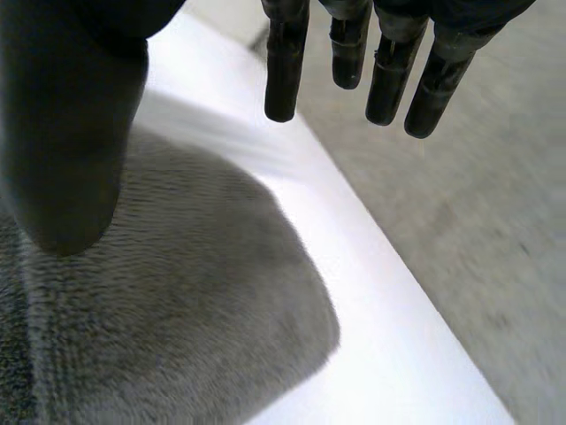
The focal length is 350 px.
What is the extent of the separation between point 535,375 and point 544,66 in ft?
1.525

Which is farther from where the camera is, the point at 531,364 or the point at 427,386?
the point at 531,364

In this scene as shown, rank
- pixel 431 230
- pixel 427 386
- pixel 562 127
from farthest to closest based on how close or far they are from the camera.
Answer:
pixel 431 230, pixel 562 127, pixel 427 386

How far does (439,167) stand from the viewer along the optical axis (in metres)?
0.607

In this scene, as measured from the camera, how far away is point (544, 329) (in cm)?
51.2

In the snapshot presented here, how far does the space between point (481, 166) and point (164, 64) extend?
52.6 centimetres

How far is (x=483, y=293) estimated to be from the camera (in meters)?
0.561

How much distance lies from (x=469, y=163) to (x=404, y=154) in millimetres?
110

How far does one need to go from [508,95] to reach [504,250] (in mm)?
246

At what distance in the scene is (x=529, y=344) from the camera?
52.3cm

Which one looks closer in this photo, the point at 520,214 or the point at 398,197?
the point at 520,214

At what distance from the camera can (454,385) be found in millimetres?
475

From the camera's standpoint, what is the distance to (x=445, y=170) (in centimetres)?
60.1

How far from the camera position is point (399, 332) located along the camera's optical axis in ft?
1.530

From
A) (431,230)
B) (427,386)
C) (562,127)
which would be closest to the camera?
(427,386)

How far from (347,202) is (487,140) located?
24.9 centimetres

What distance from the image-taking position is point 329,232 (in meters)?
0.506

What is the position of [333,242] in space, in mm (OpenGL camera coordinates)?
(77, -47, -499)

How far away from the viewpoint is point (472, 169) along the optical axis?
57.5 cm

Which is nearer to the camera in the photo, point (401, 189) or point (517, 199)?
point (517, 199)

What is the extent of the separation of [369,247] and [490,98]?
12.30 inches

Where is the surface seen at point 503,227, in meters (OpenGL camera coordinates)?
(0.354, -0.028, -0.547)

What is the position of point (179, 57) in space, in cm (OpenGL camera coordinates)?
(-16.4, 24.9, -56.8)
